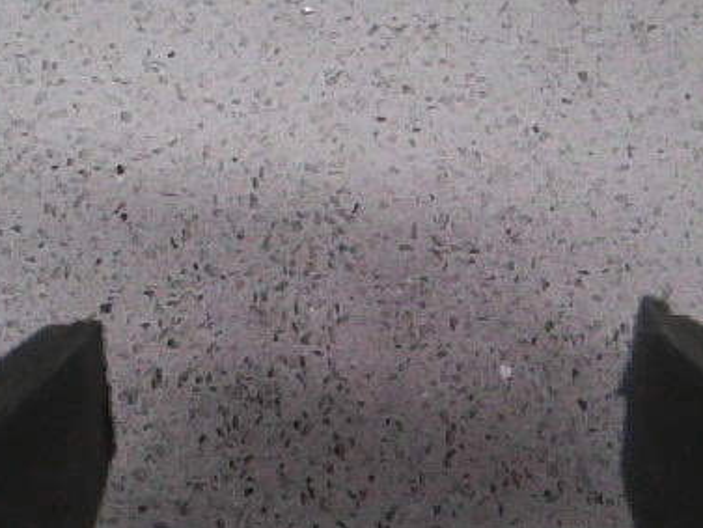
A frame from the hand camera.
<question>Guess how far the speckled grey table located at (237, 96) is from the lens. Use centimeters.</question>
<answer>22.5</answer>
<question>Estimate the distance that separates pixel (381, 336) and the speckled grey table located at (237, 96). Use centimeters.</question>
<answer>6.9</answer>
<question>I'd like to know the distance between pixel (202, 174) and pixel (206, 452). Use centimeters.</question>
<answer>6.4</answer>
